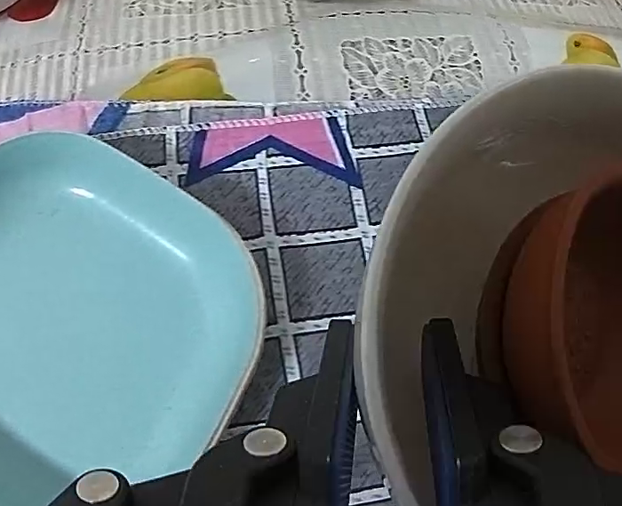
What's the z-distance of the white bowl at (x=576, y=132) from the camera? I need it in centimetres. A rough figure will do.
It's about 12 centimetres away.
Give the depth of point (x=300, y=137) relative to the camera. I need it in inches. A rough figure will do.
Depth: 10 inches.
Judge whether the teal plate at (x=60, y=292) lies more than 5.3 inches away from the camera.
yes
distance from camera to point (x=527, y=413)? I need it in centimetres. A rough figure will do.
Roughly 10 centimetres.
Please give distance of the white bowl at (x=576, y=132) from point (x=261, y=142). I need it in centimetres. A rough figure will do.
Roughly 16 centimetres in a straight line.
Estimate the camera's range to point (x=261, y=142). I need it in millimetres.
That's 256 millimetres.
